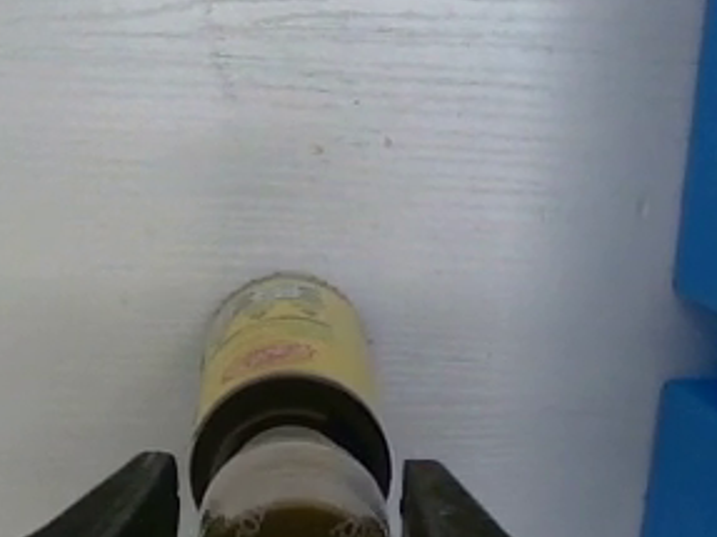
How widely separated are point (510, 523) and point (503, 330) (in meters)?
0.058

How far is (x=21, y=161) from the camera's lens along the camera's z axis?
0.260 metres

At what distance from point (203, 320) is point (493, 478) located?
0.095 meters

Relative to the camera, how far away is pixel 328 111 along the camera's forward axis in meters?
0.265

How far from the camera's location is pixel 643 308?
0.280 metres

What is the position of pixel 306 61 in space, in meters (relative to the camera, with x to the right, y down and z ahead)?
(-0.014, -0.054, 0.263)

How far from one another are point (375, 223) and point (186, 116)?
2.28 inches

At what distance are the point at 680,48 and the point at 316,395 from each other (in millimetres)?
162

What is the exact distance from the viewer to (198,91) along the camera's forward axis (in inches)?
10.30

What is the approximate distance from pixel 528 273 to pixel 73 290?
0.125 m

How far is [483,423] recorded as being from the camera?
0.281 m

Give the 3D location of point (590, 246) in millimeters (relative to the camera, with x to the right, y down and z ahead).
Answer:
(64, -6, 276)

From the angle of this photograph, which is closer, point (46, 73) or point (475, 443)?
point (46, 73)

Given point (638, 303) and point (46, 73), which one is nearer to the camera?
point (46, 73)

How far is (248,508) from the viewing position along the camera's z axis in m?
0.127

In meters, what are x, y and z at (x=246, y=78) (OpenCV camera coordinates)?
(-0.030, -0.049, 0.262)

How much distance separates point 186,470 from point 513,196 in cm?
11.9

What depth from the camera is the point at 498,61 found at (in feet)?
0.875

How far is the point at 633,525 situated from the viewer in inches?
11.39

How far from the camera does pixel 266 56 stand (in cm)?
26.2
